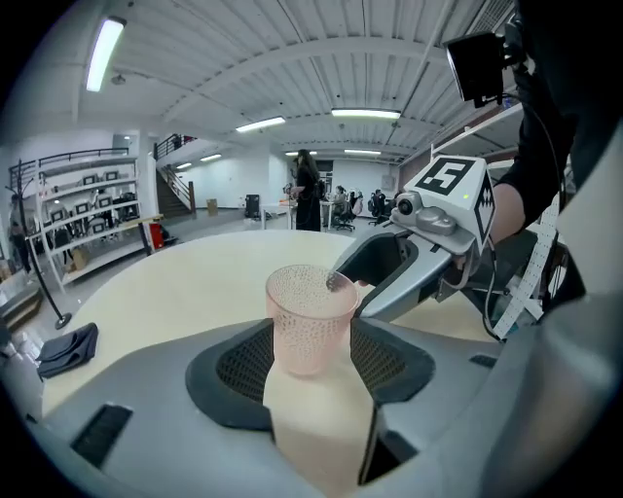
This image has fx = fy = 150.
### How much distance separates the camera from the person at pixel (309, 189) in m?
1.91

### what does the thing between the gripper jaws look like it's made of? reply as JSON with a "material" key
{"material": "translucent plastic or glass"}

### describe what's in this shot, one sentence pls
A gripper holds a textured pink cup over a pale round table while a second gripper with a marker cube reaches toward it, with shelves and people in a large workshop behind.

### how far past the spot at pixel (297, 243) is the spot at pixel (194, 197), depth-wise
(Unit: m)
4.23

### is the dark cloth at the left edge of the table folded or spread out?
folded up

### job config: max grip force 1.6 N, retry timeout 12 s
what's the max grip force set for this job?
The max grip force is set to 1.6 N.

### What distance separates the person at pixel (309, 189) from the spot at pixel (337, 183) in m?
4.09

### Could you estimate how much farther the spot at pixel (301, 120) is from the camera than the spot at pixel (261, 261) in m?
2.55

